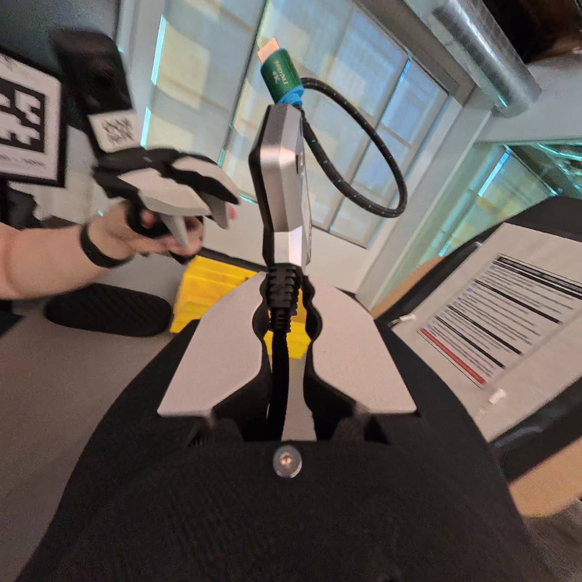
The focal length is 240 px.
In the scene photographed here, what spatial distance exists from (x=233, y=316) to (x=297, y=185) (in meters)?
0.063

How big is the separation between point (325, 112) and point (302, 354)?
3005mm

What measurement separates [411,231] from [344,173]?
1.167m

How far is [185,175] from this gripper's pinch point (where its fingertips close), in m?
0.153

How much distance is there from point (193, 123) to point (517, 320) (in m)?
2.953

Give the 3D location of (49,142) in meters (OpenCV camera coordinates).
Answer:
(-0.684, -0.421, 0.691)

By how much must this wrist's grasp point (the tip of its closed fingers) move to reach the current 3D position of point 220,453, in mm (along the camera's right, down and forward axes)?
(-13, 41, -94)

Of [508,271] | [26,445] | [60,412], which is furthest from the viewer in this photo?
[508,271]

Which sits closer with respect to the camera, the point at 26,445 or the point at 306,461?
the point at 306,461

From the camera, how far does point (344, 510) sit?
0.143 ft

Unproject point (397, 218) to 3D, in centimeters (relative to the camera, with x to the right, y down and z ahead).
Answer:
(153.3, -104.4, 351.3)

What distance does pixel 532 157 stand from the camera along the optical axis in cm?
356.6

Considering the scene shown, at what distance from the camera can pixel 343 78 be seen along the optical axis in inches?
101.44

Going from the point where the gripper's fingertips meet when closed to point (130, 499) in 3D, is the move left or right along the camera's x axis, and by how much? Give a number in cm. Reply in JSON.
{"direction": "left", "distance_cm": 2.8}

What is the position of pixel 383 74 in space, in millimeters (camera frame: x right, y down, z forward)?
(1013, -2361, 2661)

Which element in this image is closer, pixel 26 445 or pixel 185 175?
pixel 185 175

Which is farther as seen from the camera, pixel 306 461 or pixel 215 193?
pixel 215 193

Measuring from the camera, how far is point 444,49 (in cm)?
260.7

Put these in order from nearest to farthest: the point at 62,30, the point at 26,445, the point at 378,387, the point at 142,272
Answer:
the point at 378,387
the point at 62,30
the point at 26,445
the point at 142,272

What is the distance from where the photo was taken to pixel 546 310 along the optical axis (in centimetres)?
31.6

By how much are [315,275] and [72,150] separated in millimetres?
2811

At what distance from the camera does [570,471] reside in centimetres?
24.3

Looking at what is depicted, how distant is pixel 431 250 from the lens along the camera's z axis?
403.5cm

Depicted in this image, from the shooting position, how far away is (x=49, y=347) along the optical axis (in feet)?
1.148

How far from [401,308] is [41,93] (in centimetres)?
103.0

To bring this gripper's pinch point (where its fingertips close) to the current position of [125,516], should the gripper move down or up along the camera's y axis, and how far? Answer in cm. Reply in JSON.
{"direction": "down", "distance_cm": 4.6}

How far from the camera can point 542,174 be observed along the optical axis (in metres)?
3.807
